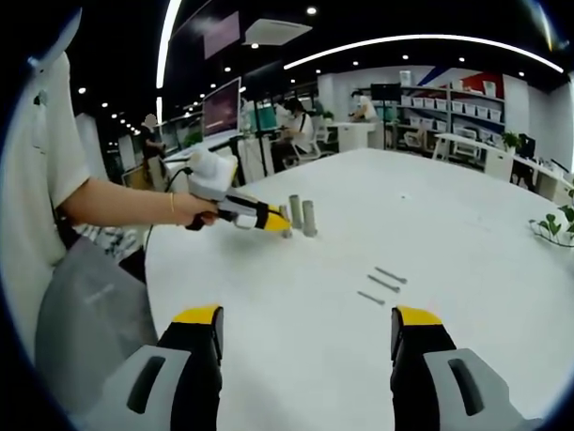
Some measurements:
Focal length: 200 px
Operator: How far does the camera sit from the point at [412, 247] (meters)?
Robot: 0.285 meters
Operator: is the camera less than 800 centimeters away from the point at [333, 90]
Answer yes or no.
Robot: Yes
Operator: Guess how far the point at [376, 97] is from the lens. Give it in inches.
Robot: 124.4 inches
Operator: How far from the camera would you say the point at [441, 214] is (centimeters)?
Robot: 35.5 centimeters
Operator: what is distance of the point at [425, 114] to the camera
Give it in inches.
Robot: 142.7 inches
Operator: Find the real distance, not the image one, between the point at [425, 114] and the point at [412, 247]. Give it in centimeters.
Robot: 531.4 centimeters
